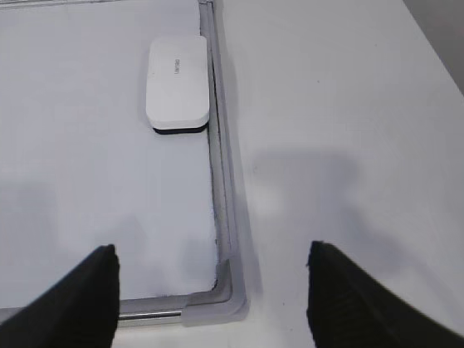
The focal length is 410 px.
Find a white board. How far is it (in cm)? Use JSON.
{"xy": [61, 172], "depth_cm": 37.9}
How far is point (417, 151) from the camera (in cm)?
38.4
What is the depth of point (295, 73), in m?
0.457
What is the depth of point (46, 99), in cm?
44.1
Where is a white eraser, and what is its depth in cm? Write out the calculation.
Position in the image: (178, 104)
Edge pixels: (147, 84), (207, 84)
Size in pixels = 207 − 147 = 60 px
True size ≈ 6.0 cm
Depth = focal length × true size ÷ size in pixels = 410 × 6.0 ÷ 60 = 41.0 cm
